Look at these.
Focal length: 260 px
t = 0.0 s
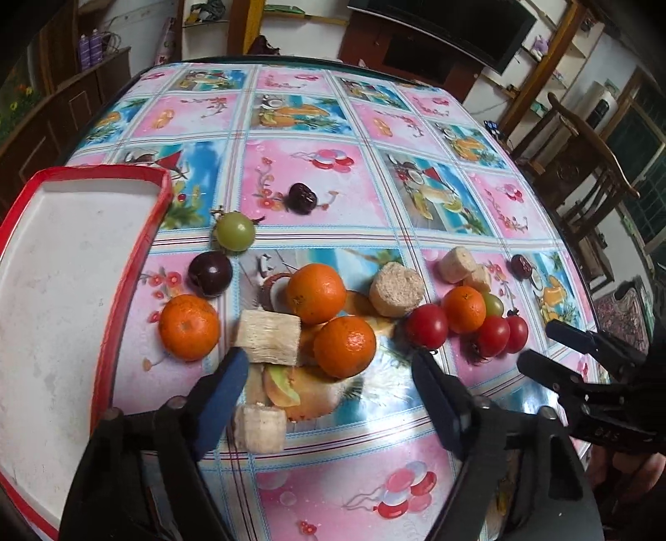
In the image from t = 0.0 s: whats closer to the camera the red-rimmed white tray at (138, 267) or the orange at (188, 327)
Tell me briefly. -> Pretty sure it's the orange.
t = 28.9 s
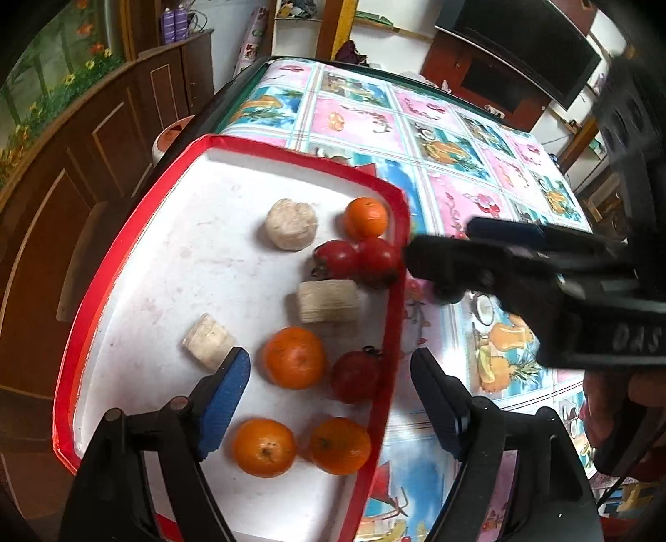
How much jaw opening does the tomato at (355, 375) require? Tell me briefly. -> Around 0.027 m, I'd say.
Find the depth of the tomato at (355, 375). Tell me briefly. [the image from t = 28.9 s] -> 0.136 m from the camera.
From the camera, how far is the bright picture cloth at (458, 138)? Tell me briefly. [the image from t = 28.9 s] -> The depth is 0.357 m.
